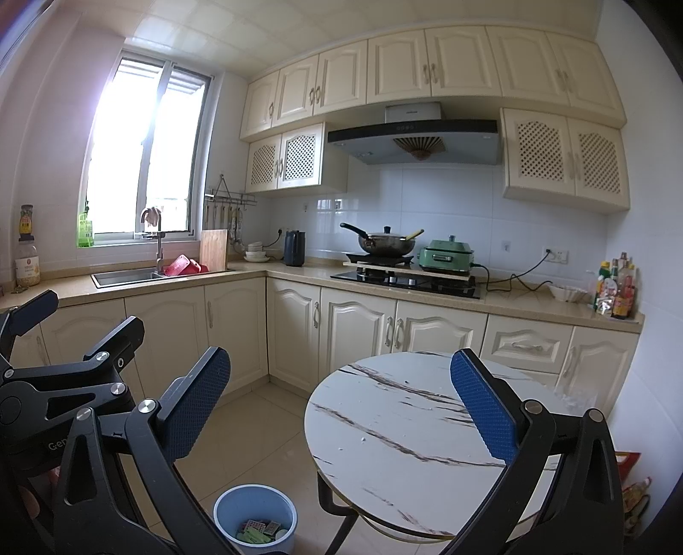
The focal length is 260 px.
### Less than 400 mm between the lens and point (161, 367)?
No.

### Please estimate how far the tiled floor at pixel (265, 436) lies from point (495, 466).
They're about 1247 mm apart.

### Compute the depth of point (541, 150) in camera coordinates.
Approximately 895 mm.

### Tell me by how much point (372, 265) is farther from the camera than point (440, 296).
252 mm behind.

### Please compute the straight-line distance between point (161, 142) and point (541, 150).
2420 mm or so.

### What is the depth value of the tiled floor at pixel (265, 436)?
Looks like 1173 mm.

### Quick one: depth of point (495, 466)?
It's roughly 260 mm from the lens.

### Find the distance between point (496, 158) and point (372, 265).
It comes to 958 mm.

